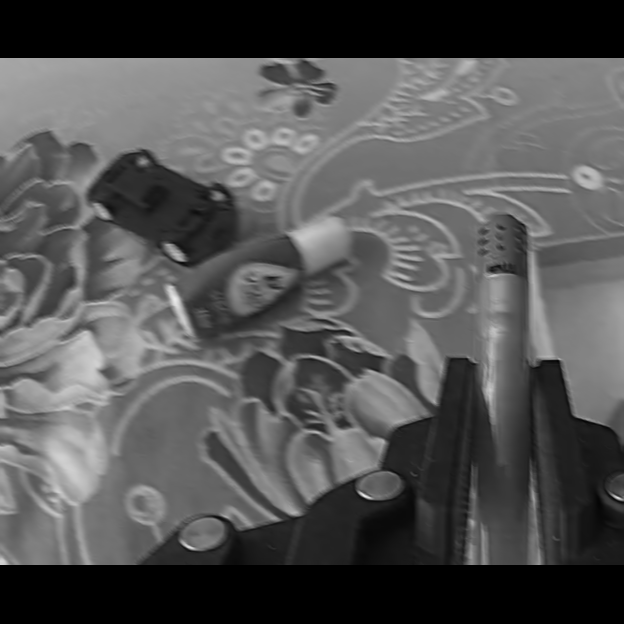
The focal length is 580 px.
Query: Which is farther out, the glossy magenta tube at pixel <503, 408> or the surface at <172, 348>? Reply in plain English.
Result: Looks like the surface at <172, 348>.
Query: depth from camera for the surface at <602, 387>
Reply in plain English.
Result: It's roughly 19.7 cm from the lens.
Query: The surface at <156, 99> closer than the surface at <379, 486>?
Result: no
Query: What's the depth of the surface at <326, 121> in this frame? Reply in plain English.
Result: That's 27.4 cm.
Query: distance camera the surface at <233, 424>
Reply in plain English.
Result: About 20.7 cm from the camera.
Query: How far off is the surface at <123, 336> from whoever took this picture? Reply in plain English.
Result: Around 22.7 cm.
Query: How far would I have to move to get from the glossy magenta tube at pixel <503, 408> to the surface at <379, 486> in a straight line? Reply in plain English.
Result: 3.5 cm or so.
